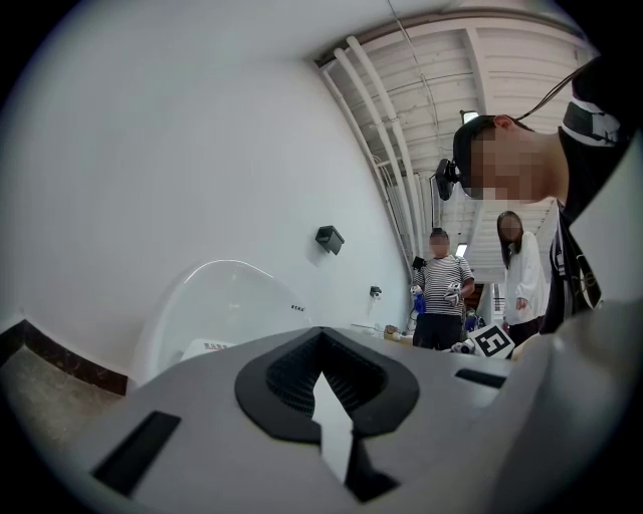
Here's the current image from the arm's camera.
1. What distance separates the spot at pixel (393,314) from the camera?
2071 mm
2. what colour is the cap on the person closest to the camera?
the cap is black.
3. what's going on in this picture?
it's a fisheye view over a grey gripper in a white-walled room, with a glossy white curved object by the wall and three people with blurred faces on the right.
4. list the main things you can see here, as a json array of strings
["white wall", "white ceiling", "pipes", "person in a black cap", "person in a striped top", "person with long dark hair", "glossy white curved object", "black and white square marker", "grey gripper body with a black opening", "small dark wall fixtures"]
